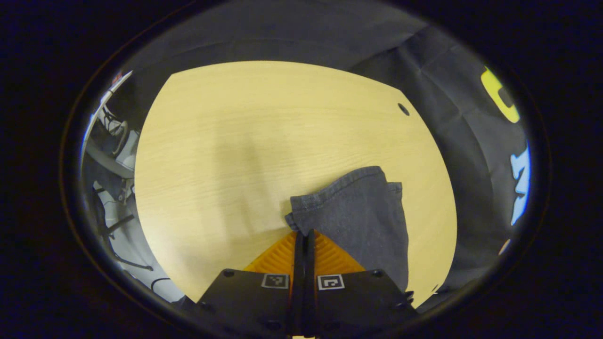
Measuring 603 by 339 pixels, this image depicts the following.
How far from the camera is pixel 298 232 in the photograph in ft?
0.414

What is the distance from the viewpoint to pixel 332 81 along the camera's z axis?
27.5 centimetres

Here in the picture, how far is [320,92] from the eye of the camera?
0.248 meters

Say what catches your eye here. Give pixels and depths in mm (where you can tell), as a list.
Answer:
- table [235,141]
- jeans [358,212]: 162 mm

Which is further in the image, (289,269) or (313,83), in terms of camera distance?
(313,83)

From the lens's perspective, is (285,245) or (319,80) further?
(319,80)

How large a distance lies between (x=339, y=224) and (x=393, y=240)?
10.2cm

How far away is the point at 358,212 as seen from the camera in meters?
0.162

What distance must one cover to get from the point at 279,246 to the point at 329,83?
0.337 meters

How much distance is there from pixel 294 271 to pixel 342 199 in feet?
0.346

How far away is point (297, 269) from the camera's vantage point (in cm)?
7.0

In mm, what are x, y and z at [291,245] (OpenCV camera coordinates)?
(-8, 62, 101)

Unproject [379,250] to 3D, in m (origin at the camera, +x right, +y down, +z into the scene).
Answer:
(0.103, 0.117, 0.155)

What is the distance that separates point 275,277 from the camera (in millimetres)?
58

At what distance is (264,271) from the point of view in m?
0.067

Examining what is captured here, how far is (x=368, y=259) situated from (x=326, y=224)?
88 millimetres

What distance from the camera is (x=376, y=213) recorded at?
171mm

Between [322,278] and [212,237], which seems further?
[212,237]
